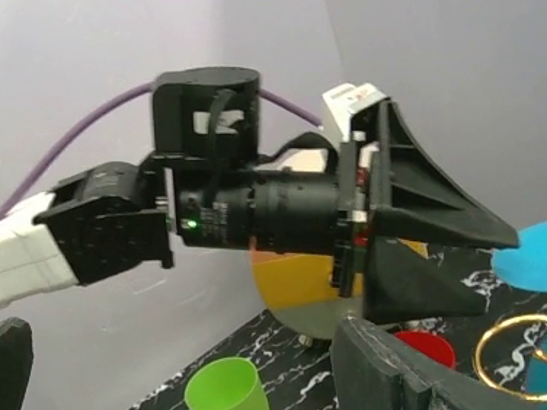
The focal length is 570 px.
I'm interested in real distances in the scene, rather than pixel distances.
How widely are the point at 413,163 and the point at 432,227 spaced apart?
0.054m

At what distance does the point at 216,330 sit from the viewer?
97.6 cm

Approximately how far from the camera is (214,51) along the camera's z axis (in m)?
0.876

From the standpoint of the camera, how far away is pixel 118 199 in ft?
1.148

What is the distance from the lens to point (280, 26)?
0.934 m

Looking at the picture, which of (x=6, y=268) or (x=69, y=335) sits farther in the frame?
(x=69, y=335)

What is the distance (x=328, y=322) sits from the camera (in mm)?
805

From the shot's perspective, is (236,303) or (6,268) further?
(236,303)

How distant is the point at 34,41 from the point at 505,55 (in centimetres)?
60.9

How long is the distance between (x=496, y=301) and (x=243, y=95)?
2.025 ft

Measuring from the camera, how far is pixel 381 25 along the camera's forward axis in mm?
921

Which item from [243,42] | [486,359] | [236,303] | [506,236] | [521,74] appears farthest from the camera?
[236,303]

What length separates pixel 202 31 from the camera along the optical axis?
33.80 inches

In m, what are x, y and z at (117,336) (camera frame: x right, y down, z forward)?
(-0.246, 0.207, 0.869)

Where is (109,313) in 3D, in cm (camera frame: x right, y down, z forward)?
(-25.3, 16.7, 85.5)

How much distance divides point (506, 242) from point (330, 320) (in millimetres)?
494

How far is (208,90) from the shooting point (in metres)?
0.340

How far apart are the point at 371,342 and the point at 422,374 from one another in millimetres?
21

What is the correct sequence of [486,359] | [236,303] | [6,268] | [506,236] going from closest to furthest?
[506,236] < [6,268] < [486,359] < [236,303]

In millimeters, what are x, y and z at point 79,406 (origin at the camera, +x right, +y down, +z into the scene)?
(-307, 318, 854)

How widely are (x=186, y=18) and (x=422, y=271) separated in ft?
1.922

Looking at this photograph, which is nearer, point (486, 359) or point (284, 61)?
point (486, 359)

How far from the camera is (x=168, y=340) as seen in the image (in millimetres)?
924
